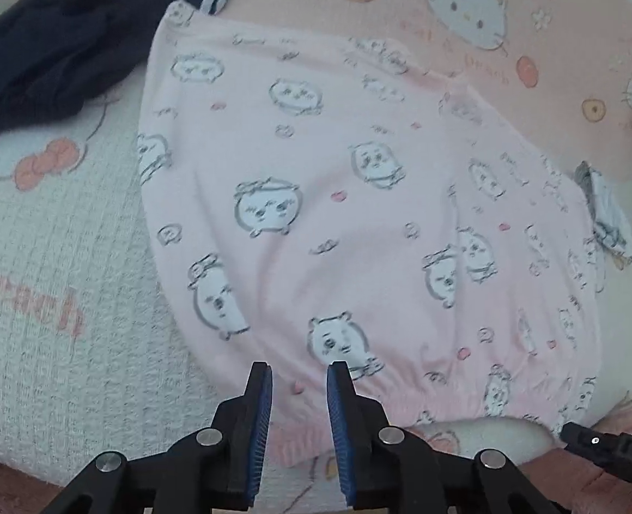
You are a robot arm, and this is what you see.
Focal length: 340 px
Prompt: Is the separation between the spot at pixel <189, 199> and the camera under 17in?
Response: yes

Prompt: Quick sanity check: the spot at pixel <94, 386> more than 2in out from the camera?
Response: yes

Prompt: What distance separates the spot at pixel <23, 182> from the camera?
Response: 15.2cm

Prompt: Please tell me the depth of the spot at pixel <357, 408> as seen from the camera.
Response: 8.8cm

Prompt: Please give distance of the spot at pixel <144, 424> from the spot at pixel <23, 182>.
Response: 17.2cm

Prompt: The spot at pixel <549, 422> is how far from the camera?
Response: 21.2cm

